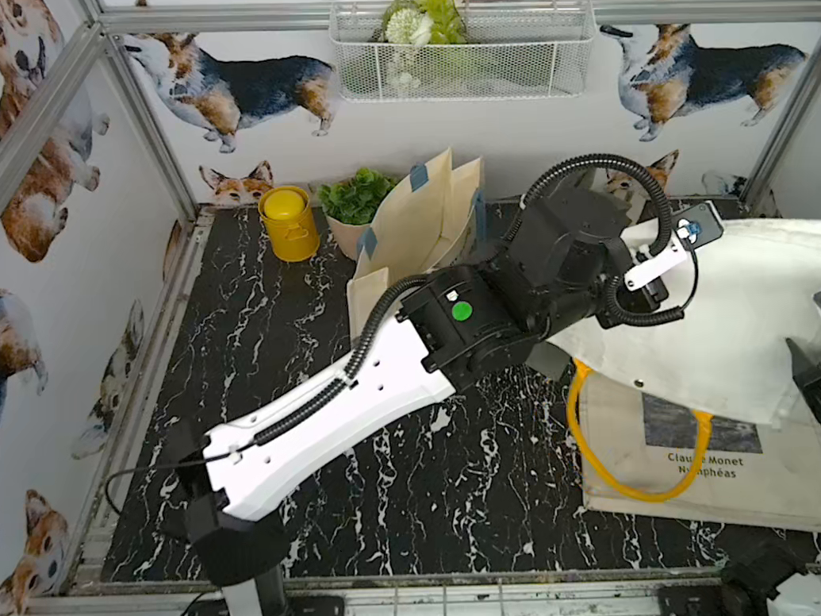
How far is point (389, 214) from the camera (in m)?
0.93
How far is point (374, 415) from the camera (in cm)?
42.9
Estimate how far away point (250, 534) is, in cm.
42.3
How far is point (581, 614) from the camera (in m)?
0.77
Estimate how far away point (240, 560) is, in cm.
44.3
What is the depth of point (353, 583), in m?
0.80
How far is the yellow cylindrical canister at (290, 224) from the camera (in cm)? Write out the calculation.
Physical size ≈ 15.0 cm
Opposite edges: (281, 187), (298, 262)
Size in the image = sqrt((298 - 281)^2 + (262 - 187)^2) = 77 px
Focal length ≈ 590 px
Distance from the camera = focal length * physical size / size in the image = 590 * 15.0 / 77 = 114.9 cm
